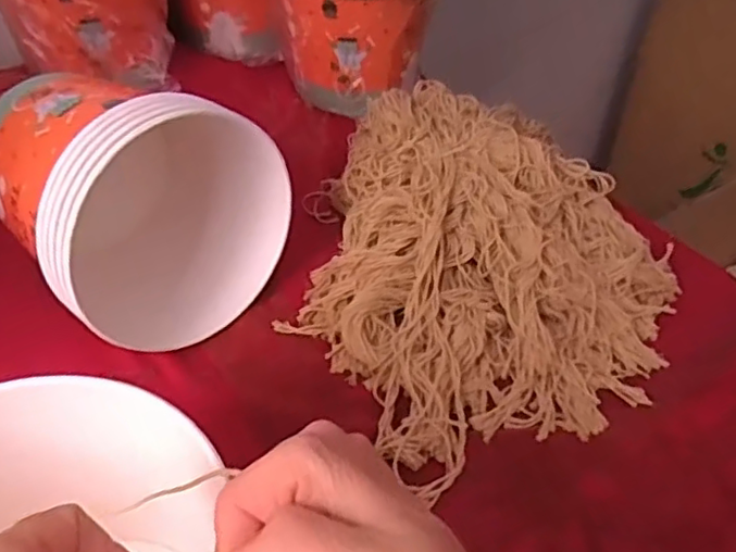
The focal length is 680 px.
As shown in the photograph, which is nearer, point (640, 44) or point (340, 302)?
point (340, 302)

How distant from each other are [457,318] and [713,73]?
1.31 meters

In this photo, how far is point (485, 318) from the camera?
0.47 meters

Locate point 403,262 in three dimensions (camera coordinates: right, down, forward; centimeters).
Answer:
(2.6, -1.0, 48.2)

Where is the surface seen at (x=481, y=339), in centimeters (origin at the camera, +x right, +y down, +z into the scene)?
(7.8, 4.4, 46.2)

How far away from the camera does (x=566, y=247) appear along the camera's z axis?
19.97 inches

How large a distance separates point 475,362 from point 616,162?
5.081 ft

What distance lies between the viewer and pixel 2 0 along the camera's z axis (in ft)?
2.14

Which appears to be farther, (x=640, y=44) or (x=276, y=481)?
(x=640, y=44)

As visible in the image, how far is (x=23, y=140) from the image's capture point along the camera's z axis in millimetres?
435

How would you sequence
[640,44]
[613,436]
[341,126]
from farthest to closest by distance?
[640,44] > [341,126] > [613,436]

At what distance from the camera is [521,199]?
1.667ft

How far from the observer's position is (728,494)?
1.324 ft

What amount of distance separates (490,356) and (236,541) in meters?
0.29

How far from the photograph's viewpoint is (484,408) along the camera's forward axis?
0.45 m

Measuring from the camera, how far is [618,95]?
167.2cm

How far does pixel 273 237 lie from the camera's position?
0.49 m

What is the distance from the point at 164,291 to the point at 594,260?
0.31 meters

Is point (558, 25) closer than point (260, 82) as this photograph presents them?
No

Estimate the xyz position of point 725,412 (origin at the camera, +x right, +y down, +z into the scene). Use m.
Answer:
(0.239, 0.091, 0.444)

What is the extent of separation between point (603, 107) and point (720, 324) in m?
1.31

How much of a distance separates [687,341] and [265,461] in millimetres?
383

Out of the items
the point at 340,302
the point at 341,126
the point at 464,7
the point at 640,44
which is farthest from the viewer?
the point at 464,7
